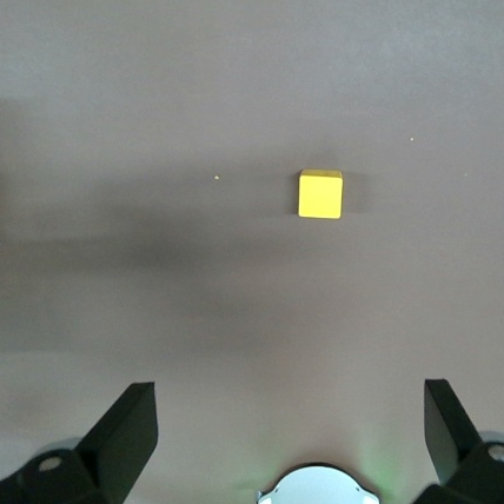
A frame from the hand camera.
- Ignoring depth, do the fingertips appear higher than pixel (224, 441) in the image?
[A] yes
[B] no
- A
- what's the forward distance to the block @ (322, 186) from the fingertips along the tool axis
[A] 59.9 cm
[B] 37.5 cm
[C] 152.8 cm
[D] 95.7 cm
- B
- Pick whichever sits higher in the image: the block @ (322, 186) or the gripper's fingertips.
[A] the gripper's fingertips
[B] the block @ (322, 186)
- B
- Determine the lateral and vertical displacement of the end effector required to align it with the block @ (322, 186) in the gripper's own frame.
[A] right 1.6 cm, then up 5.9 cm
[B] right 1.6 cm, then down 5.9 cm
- A
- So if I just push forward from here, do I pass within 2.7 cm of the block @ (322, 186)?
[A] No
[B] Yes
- A
